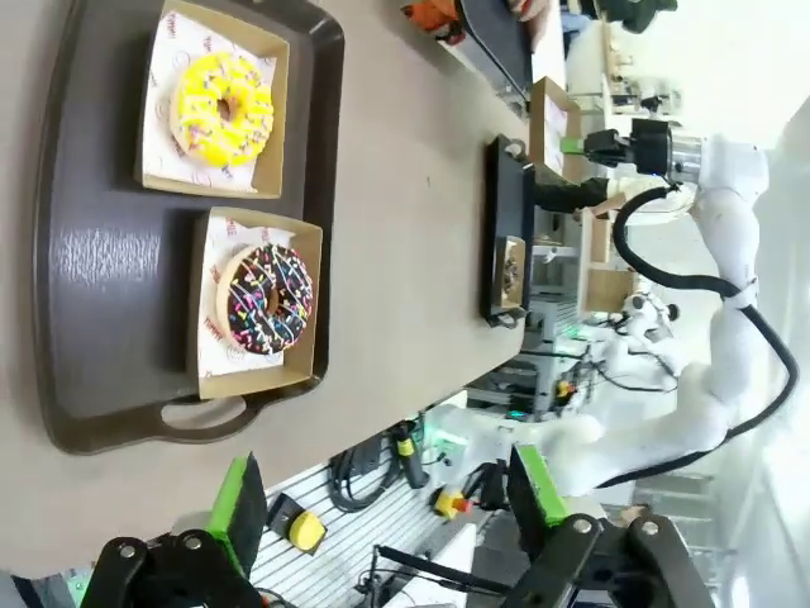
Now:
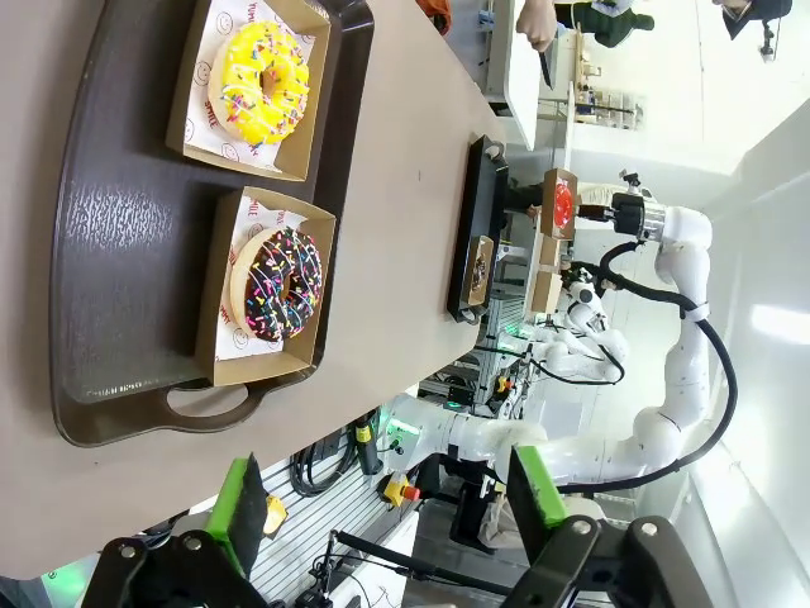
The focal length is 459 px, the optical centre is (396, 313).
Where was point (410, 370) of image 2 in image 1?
[442, 379]
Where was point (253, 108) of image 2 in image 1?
[211, 134]
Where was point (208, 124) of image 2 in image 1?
[177, 156]
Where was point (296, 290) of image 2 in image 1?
[284, 303]
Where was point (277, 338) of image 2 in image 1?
[268, 351]
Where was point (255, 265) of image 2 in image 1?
[234, 281]
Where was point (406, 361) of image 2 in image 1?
[437, 370]
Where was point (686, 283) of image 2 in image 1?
[728, 260]
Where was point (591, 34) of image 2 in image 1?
[618, 23]
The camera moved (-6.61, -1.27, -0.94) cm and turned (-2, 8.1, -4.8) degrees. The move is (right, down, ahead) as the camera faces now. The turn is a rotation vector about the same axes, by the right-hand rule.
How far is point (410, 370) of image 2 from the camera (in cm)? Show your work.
In image 1: (442, 379)
Lens distortion: small
Corrected for the turn = (442, 379) rotated by (2, -8.1, 4.8) degrees = (372, 363)
Shift in x = 372 - 410 = -38 px
Pixels from centre = 372 - 396 = -24 px
Depth = (focal length * move right - pixels from centre * move ahead) / shift = (459 * (-6.61) - (-24) * (-0.94)) / (-38) = (-3033.99 - 22.56) / (-38) = -3056.55 / (-38) = 80.4 cm
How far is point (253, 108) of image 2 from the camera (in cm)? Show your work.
In image 1: (211, 134)
Lens distortion: too large to triangulate
Depth by eye ~ 28.5 cm
